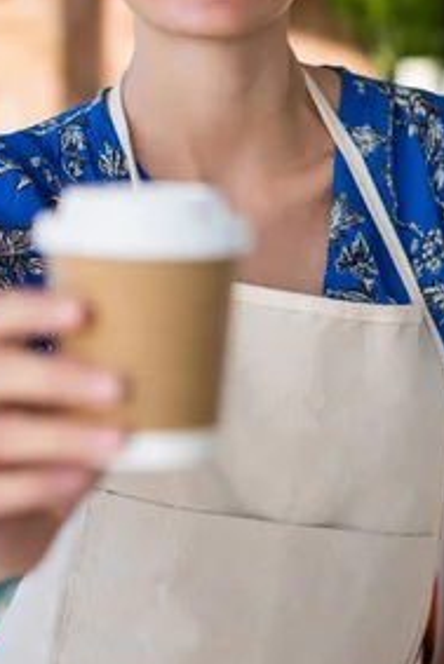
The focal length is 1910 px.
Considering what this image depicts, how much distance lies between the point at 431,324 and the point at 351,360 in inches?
2.7

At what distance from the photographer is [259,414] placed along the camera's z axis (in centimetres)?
138

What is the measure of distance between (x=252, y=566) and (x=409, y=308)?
0.22 meters

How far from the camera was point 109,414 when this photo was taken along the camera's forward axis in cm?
77

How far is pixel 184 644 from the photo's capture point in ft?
4.44

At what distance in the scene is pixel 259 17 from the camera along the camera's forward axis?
1345mm

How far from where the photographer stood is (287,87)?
1.45 meters

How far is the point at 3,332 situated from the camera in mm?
788

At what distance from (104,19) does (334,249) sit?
5997 mm

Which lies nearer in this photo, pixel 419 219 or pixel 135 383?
pixel 135 383

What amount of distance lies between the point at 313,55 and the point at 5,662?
21.3ft

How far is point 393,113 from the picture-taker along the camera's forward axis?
58.7 inches

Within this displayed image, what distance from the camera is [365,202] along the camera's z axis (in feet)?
4.71

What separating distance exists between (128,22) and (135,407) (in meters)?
6.73

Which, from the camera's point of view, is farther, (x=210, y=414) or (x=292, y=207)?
(x=292, y=207)

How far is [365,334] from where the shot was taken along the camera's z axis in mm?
1396

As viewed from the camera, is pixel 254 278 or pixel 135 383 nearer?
pixel 135 383

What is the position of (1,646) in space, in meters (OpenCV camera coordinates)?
(-0.16, 0.23, 1.38)

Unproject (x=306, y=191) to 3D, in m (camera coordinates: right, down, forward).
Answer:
(0.06, -0.11, 1.44)

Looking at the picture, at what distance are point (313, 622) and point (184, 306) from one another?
0.66 m

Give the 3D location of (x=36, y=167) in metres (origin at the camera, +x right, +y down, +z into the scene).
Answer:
(-0.13, -0.11, 1.34)
